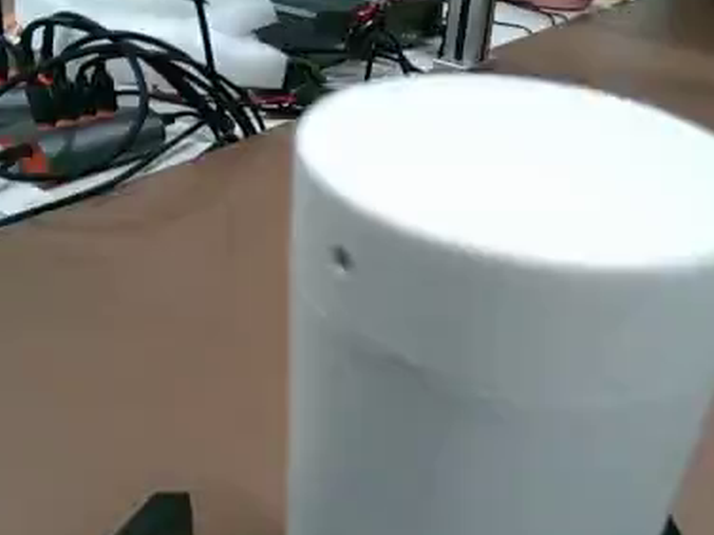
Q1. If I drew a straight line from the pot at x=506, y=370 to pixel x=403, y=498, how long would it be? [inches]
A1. 0.9 in

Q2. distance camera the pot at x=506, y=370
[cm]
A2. 7.2 cm

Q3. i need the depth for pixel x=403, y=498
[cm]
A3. 8.6 cm

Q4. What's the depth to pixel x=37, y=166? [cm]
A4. 48.2 cm

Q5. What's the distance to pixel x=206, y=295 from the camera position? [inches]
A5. 15.1 in

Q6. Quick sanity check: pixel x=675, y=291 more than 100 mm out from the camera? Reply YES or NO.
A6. NO

